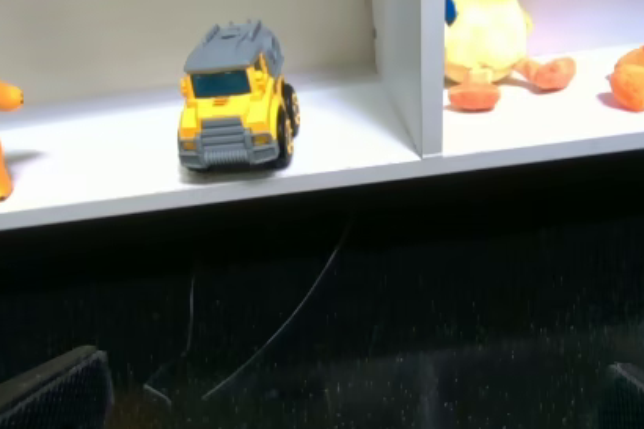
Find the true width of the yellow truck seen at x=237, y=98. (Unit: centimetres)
About 6.7 centimetres.
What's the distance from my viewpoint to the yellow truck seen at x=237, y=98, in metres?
Its depth is about 0.292 metres.
